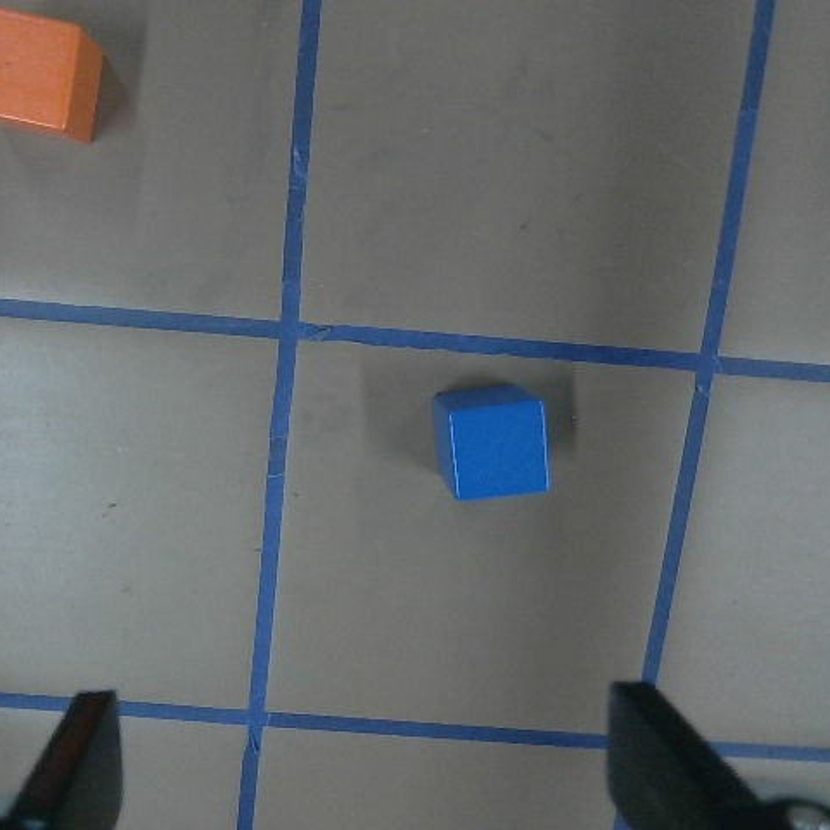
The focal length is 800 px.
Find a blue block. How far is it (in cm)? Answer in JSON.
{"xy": [490, 427], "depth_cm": 40.7}
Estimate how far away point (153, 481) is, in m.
0.462
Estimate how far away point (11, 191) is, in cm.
43.0
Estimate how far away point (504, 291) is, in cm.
44.3
